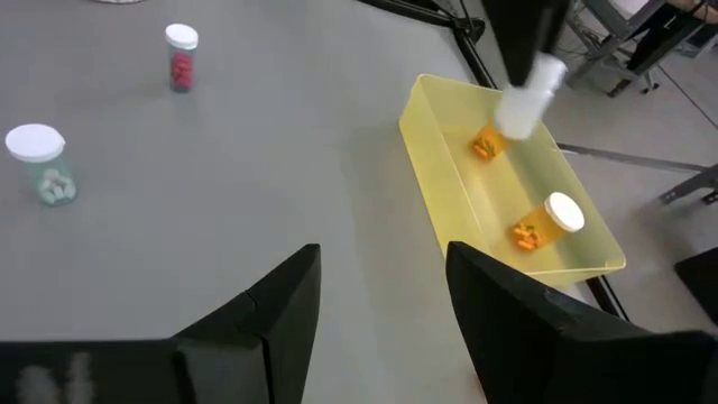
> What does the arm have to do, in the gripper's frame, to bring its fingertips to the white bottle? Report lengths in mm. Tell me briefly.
112 millimeters to the right, 29 millimeters up and 178 millimeters forward.
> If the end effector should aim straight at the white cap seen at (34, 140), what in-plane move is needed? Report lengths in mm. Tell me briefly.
About 206 millimeters to the left and 12 millimeters up.
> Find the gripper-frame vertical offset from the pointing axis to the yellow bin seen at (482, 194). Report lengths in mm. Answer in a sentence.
In the gripper's frame, the vertical correction needed to align with the yellow bin seen at (482, 194) is 97 millimeters down.
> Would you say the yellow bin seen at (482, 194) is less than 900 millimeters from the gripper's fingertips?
Yep.
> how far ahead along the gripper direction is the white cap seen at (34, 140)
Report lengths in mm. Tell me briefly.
Estimated 121 millimeters.
